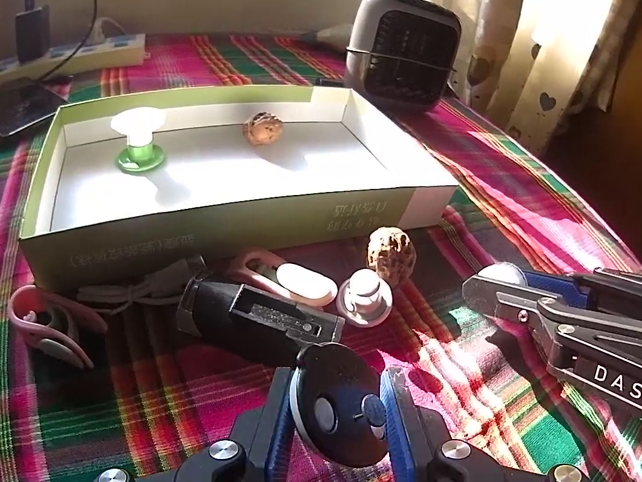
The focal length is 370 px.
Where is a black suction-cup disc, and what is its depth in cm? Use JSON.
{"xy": [336, 408], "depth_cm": 10.4}
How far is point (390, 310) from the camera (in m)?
0.174
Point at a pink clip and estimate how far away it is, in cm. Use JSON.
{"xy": [27, 301], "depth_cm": 11.8}
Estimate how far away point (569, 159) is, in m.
0.900
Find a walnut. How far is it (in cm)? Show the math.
Pixel: (390, 247)
Edge pixels: (370, 235), (412, 271)
Size in the image = sqrt((412 - 370)^2 + (271 - 235)^2) = 55 px
Physical size: about 2.8 cm
Depth = focal length * physical size / size in the image = 370 * 2.8 / 55 = 18.8 cm
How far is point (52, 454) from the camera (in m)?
0.100
